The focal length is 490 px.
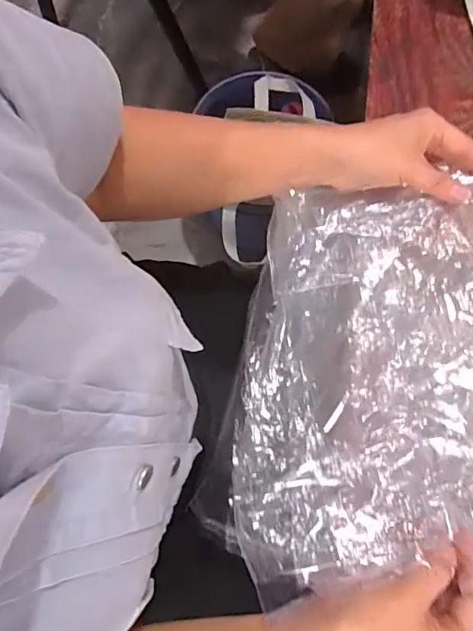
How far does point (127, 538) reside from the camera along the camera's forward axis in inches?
11.15

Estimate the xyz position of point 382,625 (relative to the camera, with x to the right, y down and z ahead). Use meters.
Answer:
(0.097, 0.204, 0.315)

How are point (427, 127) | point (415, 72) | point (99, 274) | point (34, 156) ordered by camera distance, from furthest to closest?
point (415, 72), point (427, 127), point (99, 274), point (34, 156)

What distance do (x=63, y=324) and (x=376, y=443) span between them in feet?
0.94

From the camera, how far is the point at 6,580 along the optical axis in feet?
0.71

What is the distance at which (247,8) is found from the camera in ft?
4.18

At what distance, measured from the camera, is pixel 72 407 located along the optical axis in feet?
0.79

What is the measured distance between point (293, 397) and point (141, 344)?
191mm

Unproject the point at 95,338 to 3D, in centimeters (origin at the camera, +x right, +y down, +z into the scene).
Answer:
(-7.0, 1.2, 25.5)

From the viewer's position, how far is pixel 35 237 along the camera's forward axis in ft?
0.65

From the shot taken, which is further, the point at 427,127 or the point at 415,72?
the point at 415,72

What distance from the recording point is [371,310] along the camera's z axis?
17.27 inches

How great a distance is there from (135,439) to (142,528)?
0.06 meters

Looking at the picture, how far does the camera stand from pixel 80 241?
259 millimetres

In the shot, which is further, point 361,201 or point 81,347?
point 361,201

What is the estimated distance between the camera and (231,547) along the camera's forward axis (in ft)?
1.31

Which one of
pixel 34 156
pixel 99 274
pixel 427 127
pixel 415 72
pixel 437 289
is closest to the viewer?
pixel 34 156

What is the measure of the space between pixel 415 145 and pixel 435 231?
0.08m

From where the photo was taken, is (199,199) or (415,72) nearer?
(199,199)

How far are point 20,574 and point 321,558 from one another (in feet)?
0.76

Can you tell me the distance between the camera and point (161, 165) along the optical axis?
423 mm

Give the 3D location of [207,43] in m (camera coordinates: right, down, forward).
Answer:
(-0.075, -0.746, 1.361)

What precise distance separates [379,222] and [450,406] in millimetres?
173
